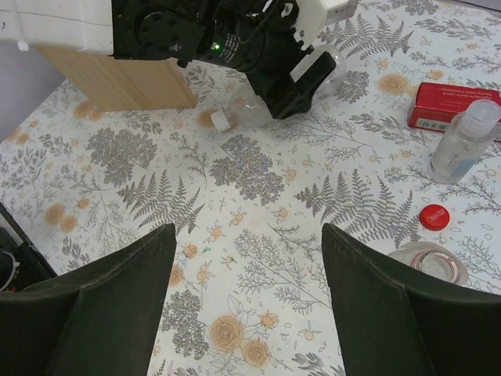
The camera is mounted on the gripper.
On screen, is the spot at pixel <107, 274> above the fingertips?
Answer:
No.
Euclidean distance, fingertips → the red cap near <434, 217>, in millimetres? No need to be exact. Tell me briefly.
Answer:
Something like 289 millimetres.
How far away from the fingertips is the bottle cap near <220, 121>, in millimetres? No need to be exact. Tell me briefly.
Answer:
357 millimetres.
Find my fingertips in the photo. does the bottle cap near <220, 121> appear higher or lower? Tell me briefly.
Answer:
The bottle cap near <220, 121> is higher in the photo.
